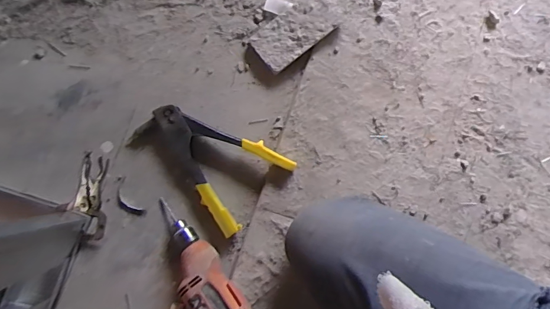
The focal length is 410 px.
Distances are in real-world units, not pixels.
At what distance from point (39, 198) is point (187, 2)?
1.305ft

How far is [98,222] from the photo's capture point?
67.2cm

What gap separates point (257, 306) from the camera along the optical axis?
0.69 m

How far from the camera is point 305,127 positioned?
718mm

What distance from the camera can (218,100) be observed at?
28.45 inches

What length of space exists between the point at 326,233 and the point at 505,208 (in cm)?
39.2

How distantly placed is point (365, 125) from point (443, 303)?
353mm

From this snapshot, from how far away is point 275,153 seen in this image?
0.70 m

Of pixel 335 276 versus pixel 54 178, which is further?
pixel 54 178

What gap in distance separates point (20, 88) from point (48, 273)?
0.28 metres

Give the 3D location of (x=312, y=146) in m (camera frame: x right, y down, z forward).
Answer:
(0.067, -0.013, 0.715)

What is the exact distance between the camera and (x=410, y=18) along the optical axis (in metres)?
0.75

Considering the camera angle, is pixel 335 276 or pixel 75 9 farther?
pixel 75 9

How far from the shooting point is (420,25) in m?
0.74

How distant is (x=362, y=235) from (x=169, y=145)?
34.3 centimetres

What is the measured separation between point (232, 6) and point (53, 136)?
1.182ft

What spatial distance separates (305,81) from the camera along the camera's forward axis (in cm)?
73.0

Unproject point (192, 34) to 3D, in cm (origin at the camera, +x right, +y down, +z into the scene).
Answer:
(-14.1, -21.1, 73.9)

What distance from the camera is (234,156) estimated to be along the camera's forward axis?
714 millimetres

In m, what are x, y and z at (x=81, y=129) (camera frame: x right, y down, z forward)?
(-0.298, -0.040, 0.682)

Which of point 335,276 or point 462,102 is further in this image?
point 462,102
